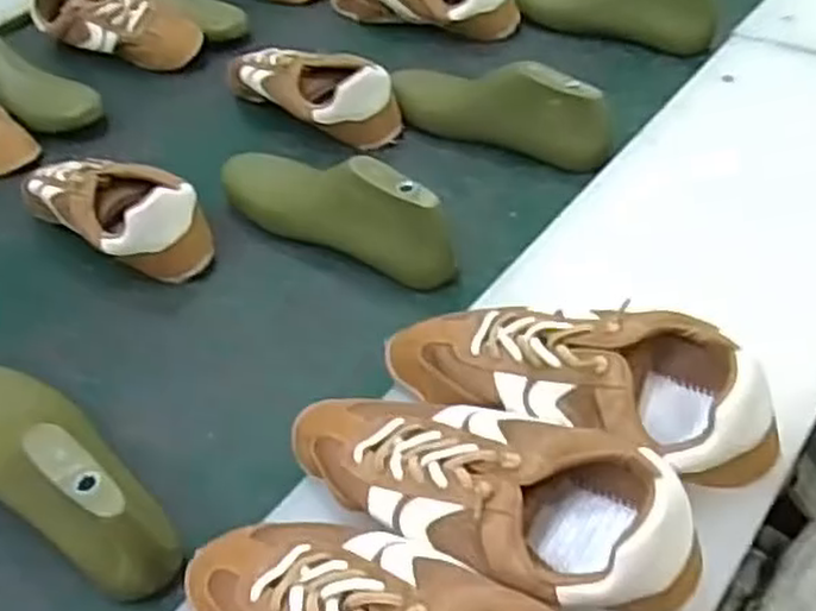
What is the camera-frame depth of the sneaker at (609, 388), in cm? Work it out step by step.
Edges: (392, 334), (780, 454)
True size across the view ≈ 25.7 cm
Apparent size = √((780 − 392)² + (454 − 334)²) = 406 px
Focal length ≈ 860 px
Depth = focal length × true size / apparent size = 860 × 25.7 / 406 = 54.4 cm
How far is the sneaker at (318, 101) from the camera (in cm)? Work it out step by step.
Edges: (235, 58), (403, 131)
True size across the view ≈ 19.7 cm
Apparent size = √((403 − 235)² + (131 − 58)²) = 183 px
Depth = focal length × true size / apparent size = 860 × 19.7 / 183 = 92.6 cm
